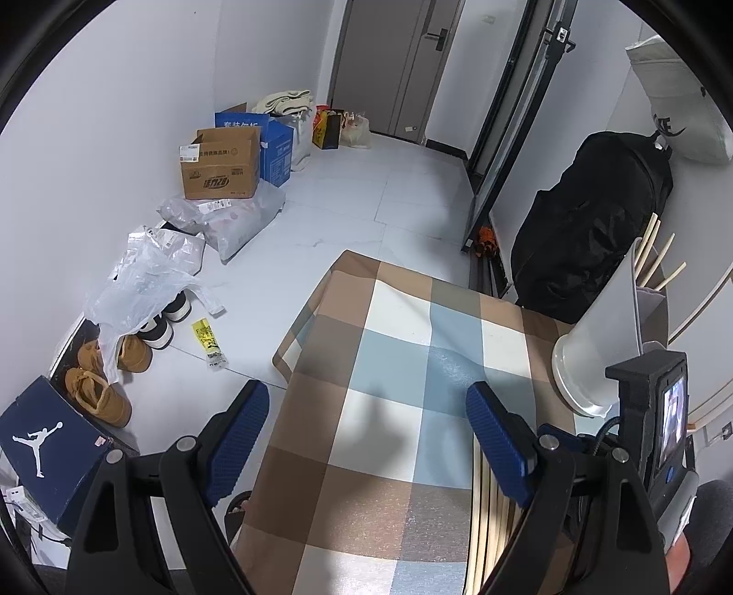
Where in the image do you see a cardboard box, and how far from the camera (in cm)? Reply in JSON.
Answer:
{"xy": [220, 170], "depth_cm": 74.3}

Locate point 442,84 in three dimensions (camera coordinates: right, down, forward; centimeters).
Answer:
(59.9, -175.8, 159.0)

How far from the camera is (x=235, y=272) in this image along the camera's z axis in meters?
0.802

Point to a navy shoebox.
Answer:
(46, 444)

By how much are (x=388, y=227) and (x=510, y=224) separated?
1.668 feet

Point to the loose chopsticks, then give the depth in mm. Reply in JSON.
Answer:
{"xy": [486, 517], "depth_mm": 158}

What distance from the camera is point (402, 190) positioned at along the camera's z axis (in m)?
1.354

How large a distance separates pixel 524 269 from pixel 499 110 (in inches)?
65.61

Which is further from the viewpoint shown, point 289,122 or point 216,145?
point 289,122

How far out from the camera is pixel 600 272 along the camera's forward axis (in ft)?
1.202

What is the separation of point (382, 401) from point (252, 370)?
19.93 inches

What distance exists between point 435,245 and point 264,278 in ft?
2.216

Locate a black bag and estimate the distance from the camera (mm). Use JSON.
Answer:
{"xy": [591, 229], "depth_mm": 348}

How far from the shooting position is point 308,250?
926 mm

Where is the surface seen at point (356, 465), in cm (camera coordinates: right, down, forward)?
(-0.6, 10.7, 17.6)

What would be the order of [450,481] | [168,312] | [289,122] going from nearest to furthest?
1. [450,481]
2. [168,312]
3. [289,122]

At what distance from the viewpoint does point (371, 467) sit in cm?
17.7

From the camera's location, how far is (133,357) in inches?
19.51

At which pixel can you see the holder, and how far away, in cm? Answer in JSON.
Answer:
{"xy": [595, 348], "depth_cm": 20.0}

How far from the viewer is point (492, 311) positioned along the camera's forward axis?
12.04 inches

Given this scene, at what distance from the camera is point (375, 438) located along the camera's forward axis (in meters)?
0.192

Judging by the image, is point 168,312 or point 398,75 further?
point 398,75
